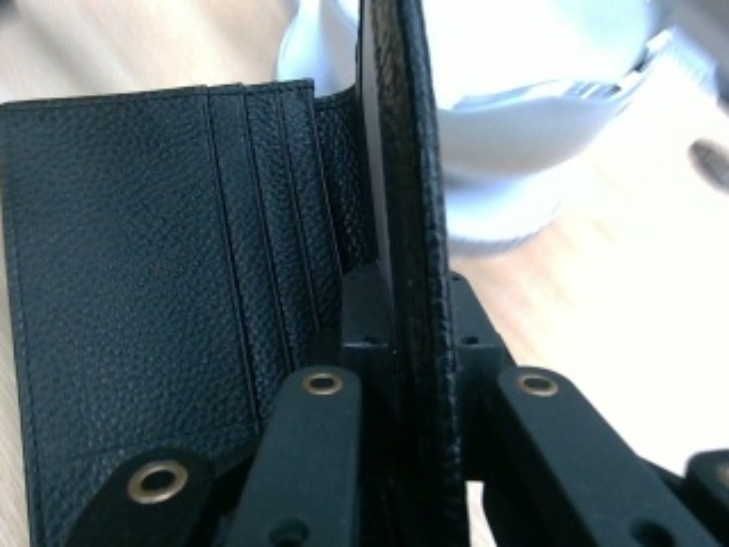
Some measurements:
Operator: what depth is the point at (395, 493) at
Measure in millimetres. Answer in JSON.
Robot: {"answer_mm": 77}
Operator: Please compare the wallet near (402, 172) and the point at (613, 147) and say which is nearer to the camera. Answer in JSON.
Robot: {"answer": "wallet near (402, 172)"}
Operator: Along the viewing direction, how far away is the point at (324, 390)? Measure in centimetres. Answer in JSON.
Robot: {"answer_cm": 7.0}
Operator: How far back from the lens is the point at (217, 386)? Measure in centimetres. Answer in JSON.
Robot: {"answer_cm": 10.9}
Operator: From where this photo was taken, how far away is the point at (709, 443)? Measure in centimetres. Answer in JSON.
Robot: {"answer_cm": 22.8}
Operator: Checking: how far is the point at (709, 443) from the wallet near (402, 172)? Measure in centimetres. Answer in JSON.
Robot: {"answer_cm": 23.7}
